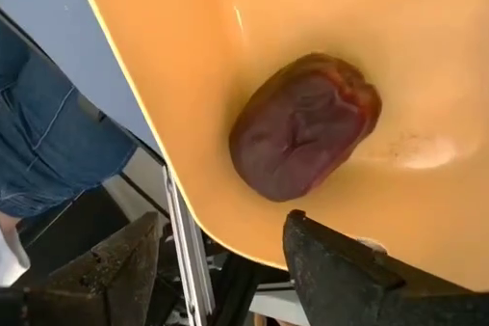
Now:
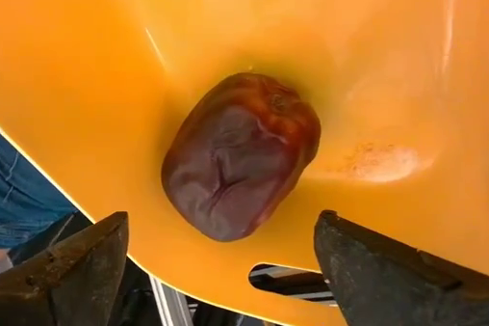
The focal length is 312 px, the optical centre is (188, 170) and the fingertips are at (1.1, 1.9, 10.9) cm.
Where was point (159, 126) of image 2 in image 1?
[229, 98]
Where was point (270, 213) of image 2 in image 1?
[325, 178]
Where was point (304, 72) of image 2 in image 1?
[365, 61]
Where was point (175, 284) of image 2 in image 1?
[216, 235]
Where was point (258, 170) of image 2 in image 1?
[328, 133]
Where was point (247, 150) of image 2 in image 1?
[322, 115]
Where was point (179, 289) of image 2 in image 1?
[217, 240]
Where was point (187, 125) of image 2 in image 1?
[266, 91]
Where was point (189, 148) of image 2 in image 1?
[266, 110]
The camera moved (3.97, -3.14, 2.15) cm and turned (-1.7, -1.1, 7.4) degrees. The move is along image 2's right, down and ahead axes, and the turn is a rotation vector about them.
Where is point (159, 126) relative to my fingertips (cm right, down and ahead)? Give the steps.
In image 1: (229, 98)
Lens distortion: small
With the camera's turn undone = (229, 98) rotated by (1.7, 1.1, -7.4) degrees = (225, 83)
Shift in x = 225 - 159 = 66 px
Pixels from centre = 225 - 188 = 37 px
Depth = (focal length * move right - pixels from centre * move ahead) / shift = (312 * 3.97 - 37 * 2.15) / 66 = (1238.64 - 79.55) / 66 = 1159.09 / 66 = 17.6 cm
Right of the camera = (x - centre x) * depth / focal length = (159 - 188) * 17.6 / 312 = -1.6 cm
Down from the camera = (y - centre y) * depth / focal length = (126 - 170) * 17.6 / 312 = -2.5 cm
Offset = (right, down, depth) - fingertips = (-1.6, -2.5, 17.6) - (1.1, 1.9, 10.9) = (-2.7, -4.4, 6.7) cm
Would the fingertips close on that exact spot? no
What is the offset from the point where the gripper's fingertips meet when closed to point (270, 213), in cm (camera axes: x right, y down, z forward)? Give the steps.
In image 1: (325, 178)
Lens distortion: small
With the camera's turn undone = (325, 178) rotated by (1.7, 1.1, -7.4) degrees = (332, 151)
Shift in x = 332 - 270 = 62 px
Pixels from centre = 332 - 188 = 144 px
Depth = (focal length * move right - pixels from centre * move ahead) / shift = (312 * 3.97 - 144 * 2.15) / 62 = (1238.64 - 309.6) / 62 = 929.04 / 62 = 15.0 cm
Right of the camera = (x - centre x) * depth / focal length = (270 - 188) * 15.0 / 312 = 3.9 cm
Down from the camera = (y - centre y) * depth / focal length = (213 - 170) * 15.0 / 312 = 2.1 cm
Offset = (right, down, depth) - fingertips = (3.9, 2.1, 15.0) - (1.1, 1.9, 10.9) = (2.8, 0.2, 4.1) cm
Would the fingertips close on that exact spot? no
